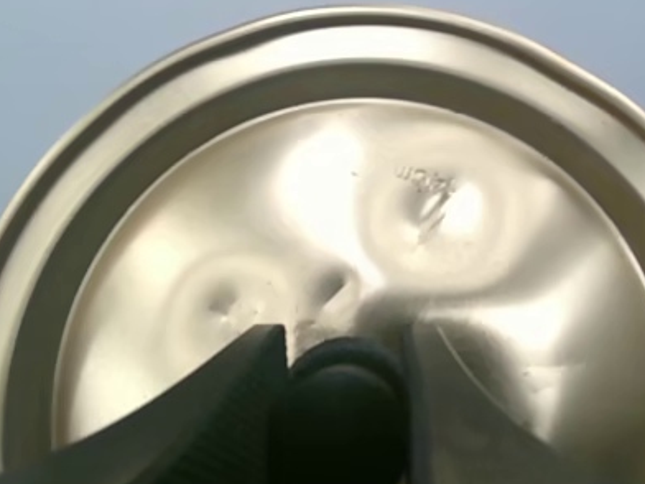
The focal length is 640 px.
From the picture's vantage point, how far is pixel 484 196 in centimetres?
13.9

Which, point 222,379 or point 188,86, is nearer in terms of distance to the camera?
point 222,379

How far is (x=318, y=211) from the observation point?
14.5 cm

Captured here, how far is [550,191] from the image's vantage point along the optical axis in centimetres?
13.7

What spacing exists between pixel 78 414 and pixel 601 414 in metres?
0.12

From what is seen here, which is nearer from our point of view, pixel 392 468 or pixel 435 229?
pixel 392 468

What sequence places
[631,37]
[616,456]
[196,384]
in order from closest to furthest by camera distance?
[196,384]
[616,456]
[631,37]

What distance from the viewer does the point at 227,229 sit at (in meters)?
0.15

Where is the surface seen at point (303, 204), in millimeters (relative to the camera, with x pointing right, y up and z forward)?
(-4, 8, 146)

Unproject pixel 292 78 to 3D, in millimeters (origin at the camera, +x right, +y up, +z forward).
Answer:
(-7, 37, 145)

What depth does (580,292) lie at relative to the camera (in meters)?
0.14

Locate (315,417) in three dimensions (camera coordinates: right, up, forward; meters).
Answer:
(-0.001, -0.031, 0.117)

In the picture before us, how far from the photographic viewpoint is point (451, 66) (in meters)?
0.14

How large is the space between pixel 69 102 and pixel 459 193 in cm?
23.2

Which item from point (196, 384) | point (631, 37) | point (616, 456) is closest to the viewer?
point (196, 384)

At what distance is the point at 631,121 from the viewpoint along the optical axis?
0.13m

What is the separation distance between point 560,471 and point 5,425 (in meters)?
0.12

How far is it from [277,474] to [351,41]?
8.9 cm

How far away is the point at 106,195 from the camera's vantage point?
0.15 metres

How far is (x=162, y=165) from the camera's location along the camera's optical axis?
15.3 centimetres

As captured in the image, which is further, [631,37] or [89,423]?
[631,37]

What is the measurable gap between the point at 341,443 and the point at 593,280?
6.5 cm

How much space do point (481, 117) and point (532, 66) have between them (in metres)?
0.02
